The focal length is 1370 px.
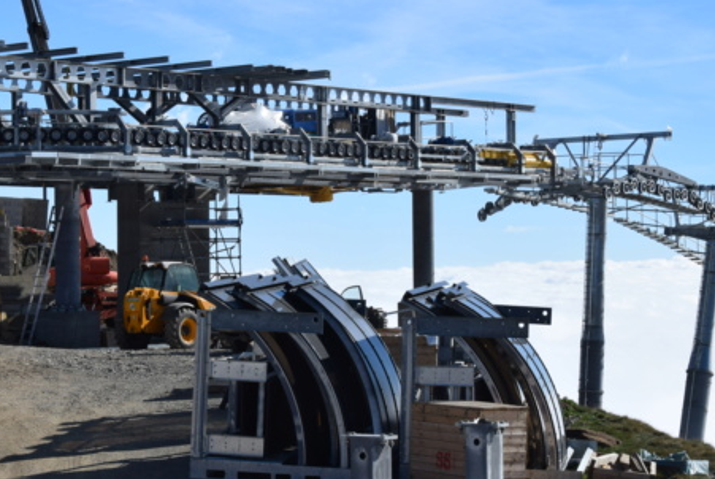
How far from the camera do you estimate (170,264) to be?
32139mm

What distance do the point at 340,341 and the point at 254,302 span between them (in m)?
1.17

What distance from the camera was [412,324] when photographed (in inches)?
626

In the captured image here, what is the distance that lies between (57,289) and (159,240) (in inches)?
223

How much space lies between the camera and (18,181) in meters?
31.9

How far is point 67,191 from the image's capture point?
33.0 metres

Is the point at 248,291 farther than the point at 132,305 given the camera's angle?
No

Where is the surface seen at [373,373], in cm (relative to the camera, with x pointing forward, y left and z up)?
(1581, -18, -154)

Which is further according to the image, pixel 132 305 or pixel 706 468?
pixel 132 305

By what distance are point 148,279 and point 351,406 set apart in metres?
16.8

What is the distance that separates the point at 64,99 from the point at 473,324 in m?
17.6

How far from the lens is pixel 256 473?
15.8 metres

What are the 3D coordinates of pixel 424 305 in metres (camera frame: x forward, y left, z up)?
(16.40, -0.79, -0.78)

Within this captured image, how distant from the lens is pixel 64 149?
2989 cm

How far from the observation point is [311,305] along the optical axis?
1590cm

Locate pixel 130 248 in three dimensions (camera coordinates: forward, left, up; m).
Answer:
(37.50, 6.24, -0.24)

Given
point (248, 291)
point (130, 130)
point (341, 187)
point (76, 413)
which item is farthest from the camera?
point (341, 187)

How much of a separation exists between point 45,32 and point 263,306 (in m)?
31.4

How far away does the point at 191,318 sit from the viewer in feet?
101

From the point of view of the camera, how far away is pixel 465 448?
1299cm

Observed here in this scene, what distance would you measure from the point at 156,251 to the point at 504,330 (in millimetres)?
23938

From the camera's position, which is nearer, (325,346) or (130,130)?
(325,346)

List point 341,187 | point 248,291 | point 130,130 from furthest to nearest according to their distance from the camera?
point 341,187
point 130,130
point 248,291
